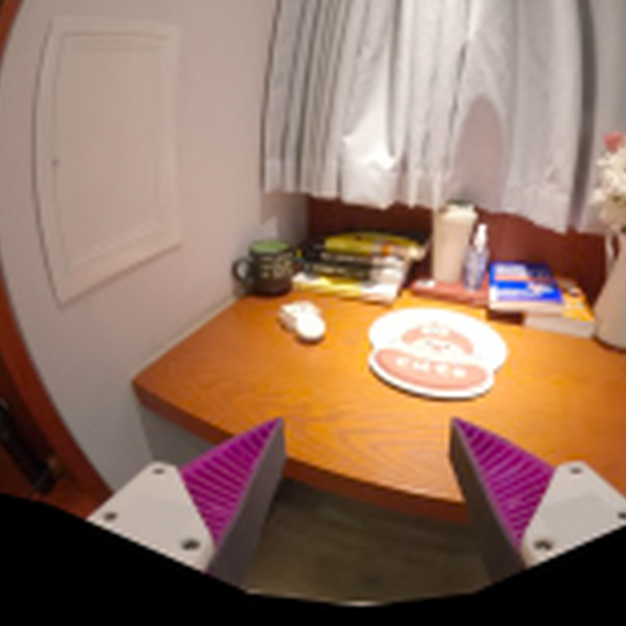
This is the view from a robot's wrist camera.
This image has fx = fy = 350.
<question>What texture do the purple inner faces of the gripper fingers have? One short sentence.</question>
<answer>They have a ridged texture with parallel lines.</answer>
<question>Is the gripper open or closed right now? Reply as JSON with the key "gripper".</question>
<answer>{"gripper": "open"}</answer>
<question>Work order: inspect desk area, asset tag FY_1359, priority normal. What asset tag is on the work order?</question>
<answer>Asset tag FY_1359</answer>
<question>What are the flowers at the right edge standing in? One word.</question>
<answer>Vase</answer>
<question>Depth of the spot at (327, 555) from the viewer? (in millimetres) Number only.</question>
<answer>896</answer>
